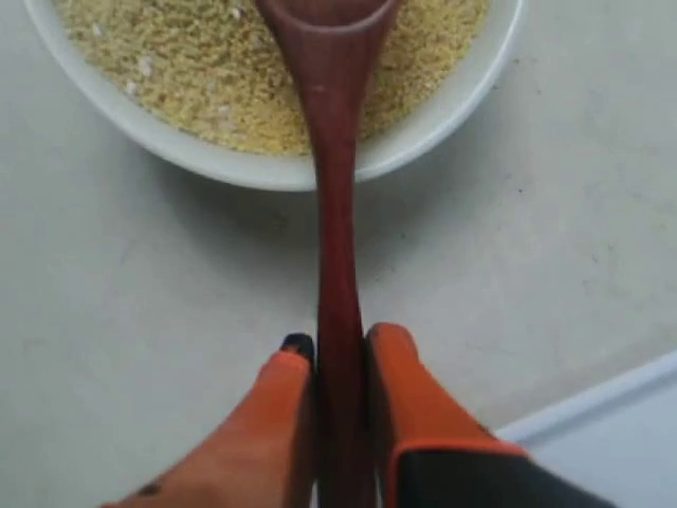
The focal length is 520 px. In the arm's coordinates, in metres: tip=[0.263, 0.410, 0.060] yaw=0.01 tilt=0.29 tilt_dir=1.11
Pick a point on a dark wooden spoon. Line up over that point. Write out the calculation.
Dark wooden spoon: at (330, 39)
Spot straight below the gripper: (344, 379)
Gap right in the picture ≈ -0.004 m
Gap up in the picture ≈ 0.075 m
Picture right, in the arm's axes = (cos(yaw), sin(yaw)) = (cos(0.01), sin(0.01)) = (1.000, 0.010)
Picture up, in the arm's axes = (-sin(yaw), cos(yaw)) = (-0.010, 1.000)
Move = gap right · picture right + gap up · picture up = -0.004 · (1.000, 0.010) + 0.075 · (-0.010, 1.000) = (-0.005, 0.075) m
Goal = tip + move = (0.263, 0.410) + (-0.005, 0.075) = (0.258, 0.485) m
Length of the move = √((-0.005)² + 0.075²) = 0.075 m
Lined up already (within 0.02 m)? 0.075 ≥ 0.02, so no
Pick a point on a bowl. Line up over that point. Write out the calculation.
Bowl: at (438, 116)
Spot straight below the gripper: (344, 379)
Gap right in the picture ≈ 0.028 m
Gap up in the picture ≈ 0.063 m
Picture right, in the arm's axes = (cos(yaw), sin(yaw)) = (cos(0.01), sin(0.01)) = (1.000, 0.010)
Picture up, in the arm's axes = (-sin(yaw), cos(yaw)) = (-0.010, 1.000)
Move = gap right · picture right + gap up · picture up = 0.028 · (1.000, 0.010) + 0.063 · (-0.010, 1.000) = (0.027, 0.063) m
Goal = tip + move = (0.263, 0.410) + (0.027, 0.063) = (0.290, 0.473) m
Length of the move = √(0.027² + 0.063²) = 0.069 m
Lined up already (within 0.02 m)? 0.069 ≥ 0.02, so no
